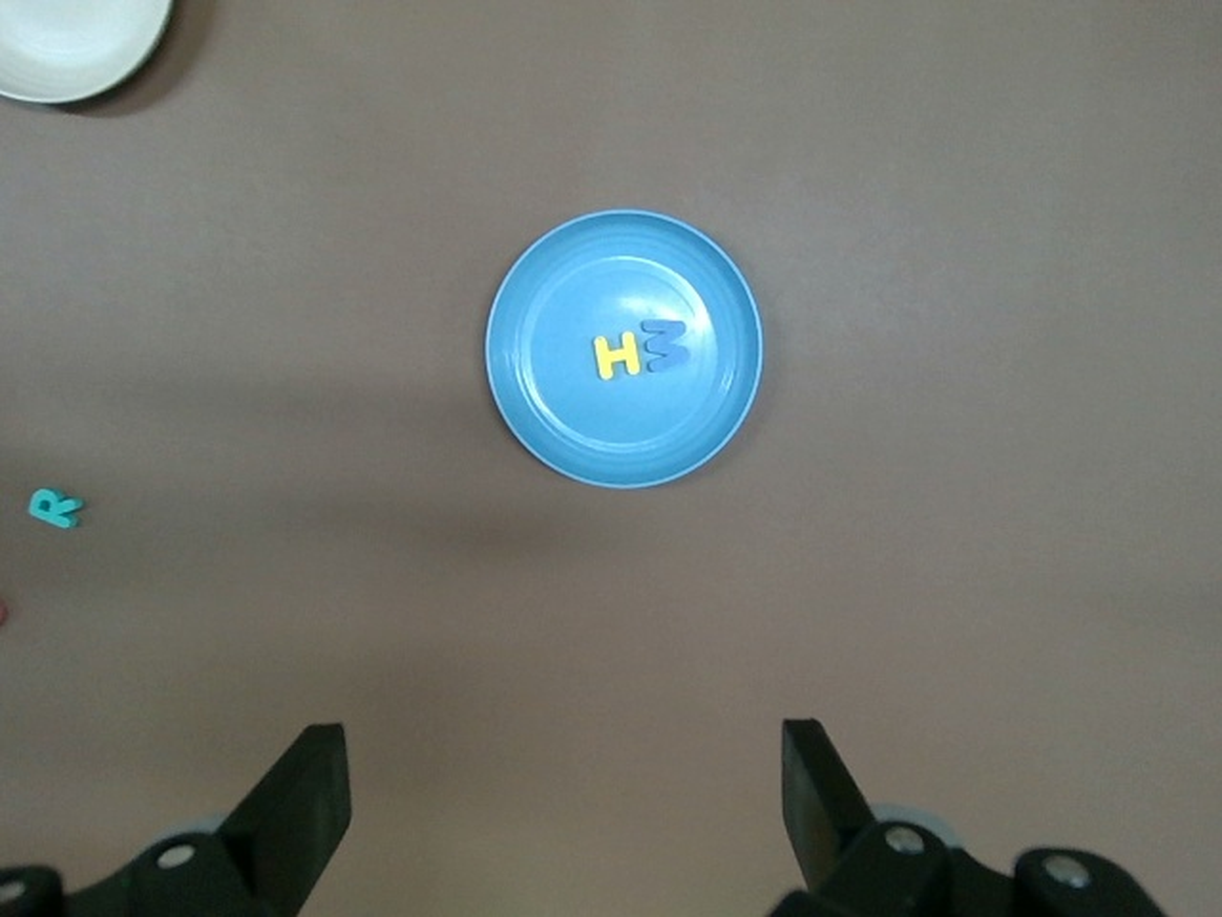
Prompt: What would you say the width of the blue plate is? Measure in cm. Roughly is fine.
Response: Side to side, the width of the blue plate is about 20 cm.

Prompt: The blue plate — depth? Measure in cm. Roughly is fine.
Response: Measured from the camera, the blue plate is 54 cm away.

